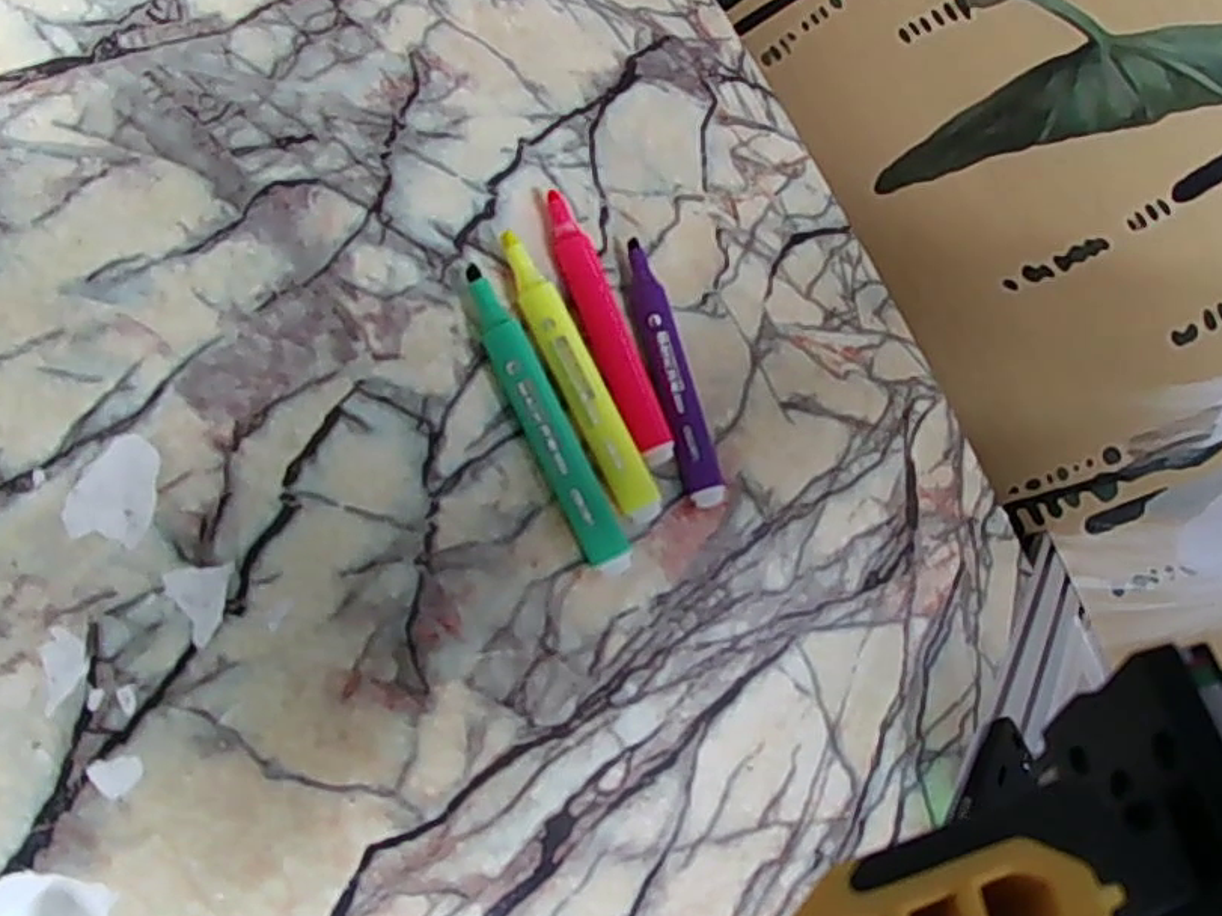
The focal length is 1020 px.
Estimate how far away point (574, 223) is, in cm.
40.0
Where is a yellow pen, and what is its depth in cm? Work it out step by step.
Location: (538, 305)
Opposite edges: (503, 233), (648, 519)
Size in the image = √((648 − 503)² + (519 − 233)²) = 321 px
Physical size ≈ 12.3 cm
Distance from the camera = focal length × physical size / size in the image = 1020 × 12.3 / 321 = 39.1 cm
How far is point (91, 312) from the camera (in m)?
0.23
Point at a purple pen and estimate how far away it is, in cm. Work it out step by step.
Location: (651, 311)
Opposite edges: (629, 244), (712, 507)
Size in the image = √((712 − 629)² + (507 − 244)²) = 276 px
Physical size ≈ 12.1 cm
Distance from the camera = focal length × physical size / size in the image = 1020 × 12.1 / 276 = 44.7 cm
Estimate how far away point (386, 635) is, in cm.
28.2
